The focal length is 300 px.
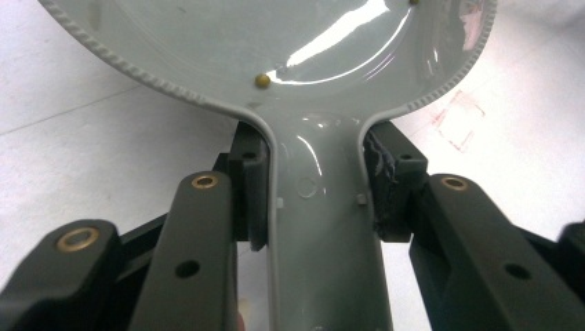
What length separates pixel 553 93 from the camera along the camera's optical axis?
0.235 m

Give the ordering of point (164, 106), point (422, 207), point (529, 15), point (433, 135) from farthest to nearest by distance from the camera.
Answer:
point (529, 15)
point (433, 135)
point (164, 106)
point (422, 207)

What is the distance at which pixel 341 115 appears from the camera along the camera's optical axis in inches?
3.90

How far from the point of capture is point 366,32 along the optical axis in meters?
0.120

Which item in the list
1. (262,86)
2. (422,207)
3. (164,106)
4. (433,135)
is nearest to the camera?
(422,207)

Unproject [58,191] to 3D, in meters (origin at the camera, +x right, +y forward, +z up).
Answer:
(-0.093, 0.117, -0.010)

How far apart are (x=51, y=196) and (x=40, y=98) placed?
0.146 ft

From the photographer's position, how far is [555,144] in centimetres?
21.4

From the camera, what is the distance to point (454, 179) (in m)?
0.077

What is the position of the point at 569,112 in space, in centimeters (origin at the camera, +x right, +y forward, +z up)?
(21.6, 23.3, 4.2)

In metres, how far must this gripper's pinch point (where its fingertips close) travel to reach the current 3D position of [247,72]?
0.036

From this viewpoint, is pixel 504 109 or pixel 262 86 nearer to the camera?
pixel 262 86

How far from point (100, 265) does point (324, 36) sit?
104 mm

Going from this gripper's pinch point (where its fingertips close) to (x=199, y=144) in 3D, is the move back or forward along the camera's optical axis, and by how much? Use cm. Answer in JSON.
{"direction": "forward", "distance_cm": 3.3}

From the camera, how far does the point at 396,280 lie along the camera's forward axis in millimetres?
145

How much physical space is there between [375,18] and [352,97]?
0.134 ft

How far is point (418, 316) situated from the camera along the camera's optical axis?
0.141 meters

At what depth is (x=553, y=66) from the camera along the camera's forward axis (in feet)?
0.817

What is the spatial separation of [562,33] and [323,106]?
30.7 centimetres

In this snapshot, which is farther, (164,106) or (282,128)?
(164,106)

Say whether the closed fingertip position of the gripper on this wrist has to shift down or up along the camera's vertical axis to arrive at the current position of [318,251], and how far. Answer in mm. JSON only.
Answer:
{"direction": "down", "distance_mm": 28}

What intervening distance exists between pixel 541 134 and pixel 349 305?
222mm

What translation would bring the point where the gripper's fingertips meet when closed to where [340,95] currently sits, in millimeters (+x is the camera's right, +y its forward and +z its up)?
(13, 2, 21)

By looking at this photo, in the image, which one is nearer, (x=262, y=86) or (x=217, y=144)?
(x=262, y=86)

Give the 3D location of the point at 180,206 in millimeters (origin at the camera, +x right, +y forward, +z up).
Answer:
(-25, 66, -9)

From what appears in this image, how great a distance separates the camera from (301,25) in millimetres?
115

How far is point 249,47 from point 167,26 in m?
0.028
